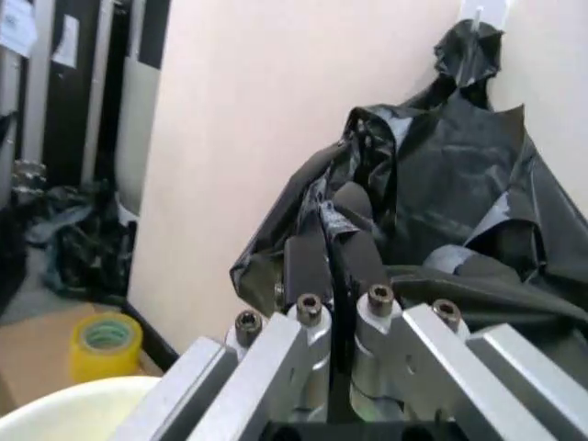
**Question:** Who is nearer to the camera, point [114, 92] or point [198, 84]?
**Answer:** Point [198, 84].

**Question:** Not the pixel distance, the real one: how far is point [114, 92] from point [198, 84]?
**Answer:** 66.3 cm.

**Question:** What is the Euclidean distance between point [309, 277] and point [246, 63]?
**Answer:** 51.2 cm.

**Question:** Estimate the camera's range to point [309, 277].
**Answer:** 10.3 cm.

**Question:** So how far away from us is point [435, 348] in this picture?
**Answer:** 6.9 cm.

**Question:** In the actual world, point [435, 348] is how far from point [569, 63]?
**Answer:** 40.0 cm.

